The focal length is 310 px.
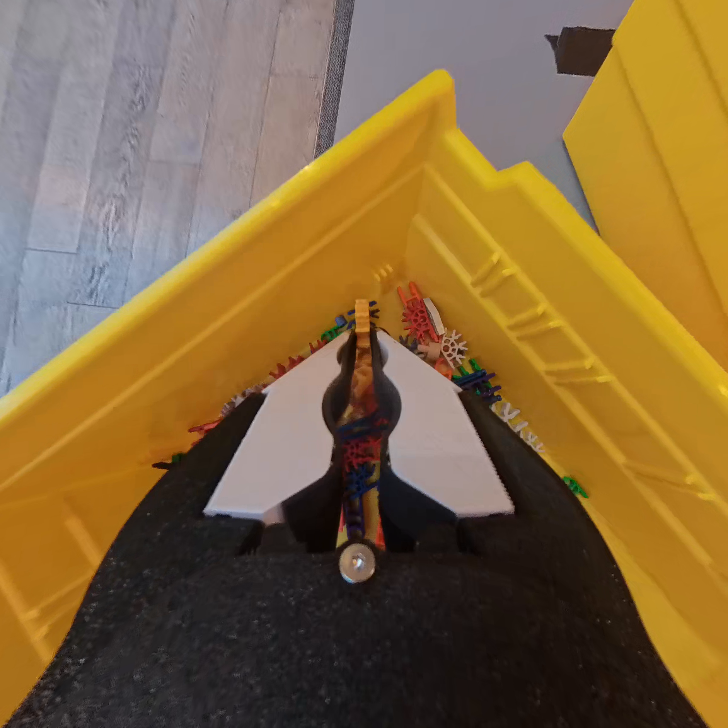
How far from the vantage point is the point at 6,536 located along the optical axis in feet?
0.369

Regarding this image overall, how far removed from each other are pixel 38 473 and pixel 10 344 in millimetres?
1228

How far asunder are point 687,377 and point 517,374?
6.7 centimetres

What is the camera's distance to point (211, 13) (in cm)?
99.0

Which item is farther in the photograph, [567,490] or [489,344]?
[489,344]

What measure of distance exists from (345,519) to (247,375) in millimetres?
92

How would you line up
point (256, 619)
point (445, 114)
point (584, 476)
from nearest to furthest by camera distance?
point (256, 619) → point (445, 114) → point (584, 476)

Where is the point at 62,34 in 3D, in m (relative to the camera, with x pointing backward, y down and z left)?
(-1.014, -1.061, 0.967)

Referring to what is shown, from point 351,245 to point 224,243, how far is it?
52 millimetres

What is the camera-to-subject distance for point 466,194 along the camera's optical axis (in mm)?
101

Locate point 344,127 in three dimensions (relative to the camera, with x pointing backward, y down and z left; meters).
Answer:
(-0.197, -0.150, 0.012)

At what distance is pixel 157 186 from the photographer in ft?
3.115

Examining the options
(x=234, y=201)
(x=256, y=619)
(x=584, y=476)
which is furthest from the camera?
(x=234, y=201)

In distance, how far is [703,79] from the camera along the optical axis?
10.8cm

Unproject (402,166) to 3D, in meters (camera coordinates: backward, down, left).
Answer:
(-0.102, -0.065, -0.013)

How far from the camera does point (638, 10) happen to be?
4.82 inches

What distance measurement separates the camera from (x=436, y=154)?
10.1 centimetres

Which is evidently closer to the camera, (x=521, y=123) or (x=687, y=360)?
(x=687, y=360)

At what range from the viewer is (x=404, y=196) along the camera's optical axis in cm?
11.7

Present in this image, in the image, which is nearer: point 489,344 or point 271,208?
point 271,208

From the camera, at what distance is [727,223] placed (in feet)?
0.374

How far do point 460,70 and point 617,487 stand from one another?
0.246 m

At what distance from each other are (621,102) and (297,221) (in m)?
0.163
